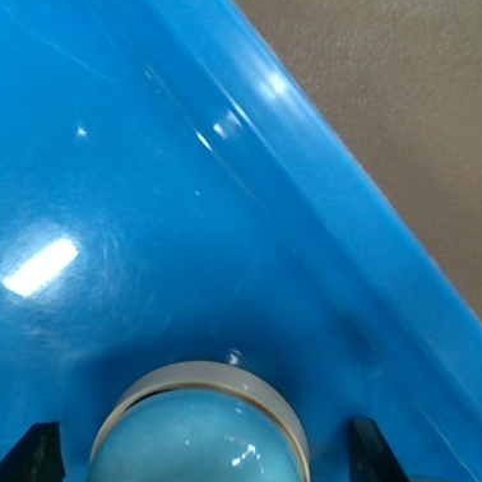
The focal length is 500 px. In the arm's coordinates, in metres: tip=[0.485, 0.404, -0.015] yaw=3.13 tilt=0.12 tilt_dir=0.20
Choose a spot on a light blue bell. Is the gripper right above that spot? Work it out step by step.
Light blue bell: pixel (197, 453)
Where the gripper would land: (204, 430)
Gap right in the picture ~ 0.006 m
Gap up in the picture ~ 0.016 m, after correcting for the viewing angle (in raw pixels, the point is below the landing spot)
Picture right, in the arm's axes = (cos(yaw), sin(yaw)) = (cos(3.13), sin(3.13)) = (-1.000, 0.012)
Picture up, in the arm's axes = (-sin(yaw), cos(yaw)) = (-0.012, -1.000)
Move = gap right * picture right + gap up * picture up = 0.006 * (-1.000, 0.012) + 0.016 * (-0.012, -1.000) = (-0.006, -0.016) m
Target = tip + move = (0.485, 0.404) + (-0.006, -0.016) = (0.479, 0.388) m
Distance to move = sqrt((-0.006)**2 + (-0.016)**2) = 0.017 m
Lined up (within 0.02 m)? 0.017 < 0.02, so yes
